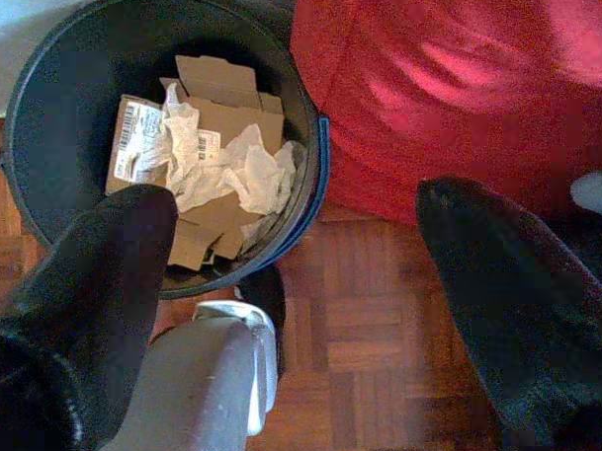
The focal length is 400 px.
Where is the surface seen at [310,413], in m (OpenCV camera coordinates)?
(0.016, 0.306, 0.652)

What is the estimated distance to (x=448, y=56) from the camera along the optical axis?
239mm

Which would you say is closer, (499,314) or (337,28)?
(499,314)

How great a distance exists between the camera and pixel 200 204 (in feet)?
1.67

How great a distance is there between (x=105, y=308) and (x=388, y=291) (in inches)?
24.58

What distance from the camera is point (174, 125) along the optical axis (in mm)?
512

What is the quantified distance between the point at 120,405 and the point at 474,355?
0.220ft

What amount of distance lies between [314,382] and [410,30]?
56.0 cm

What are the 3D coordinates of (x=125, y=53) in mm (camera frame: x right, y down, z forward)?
(-190, -186, 429)

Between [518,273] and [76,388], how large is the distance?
7.0 centimetres

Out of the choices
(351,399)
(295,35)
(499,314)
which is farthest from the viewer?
(351,399)

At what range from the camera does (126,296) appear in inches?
2.71

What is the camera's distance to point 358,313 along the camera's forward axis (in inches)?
25.76

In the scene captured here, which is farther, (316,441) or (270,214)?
(316,441)

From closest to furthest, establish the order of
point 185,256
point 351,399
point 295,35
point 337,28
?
point 337,28
point 295,35
point 185,256
point 351,399

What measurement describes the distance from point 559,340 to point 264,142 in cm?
46.4

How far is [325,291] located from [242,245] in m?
0.23

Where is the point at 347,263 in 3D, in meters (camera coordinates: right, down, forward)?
(0.075, 0.063, 0.655)

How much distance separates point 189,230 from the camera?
47.4 cm

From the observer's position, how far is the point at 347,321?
2.145ft

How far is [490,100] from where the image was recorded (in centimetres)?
28.0

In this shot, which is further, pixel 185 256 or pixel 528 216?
pixel 185 256

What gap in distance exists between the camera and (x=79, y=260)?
2.50 inches
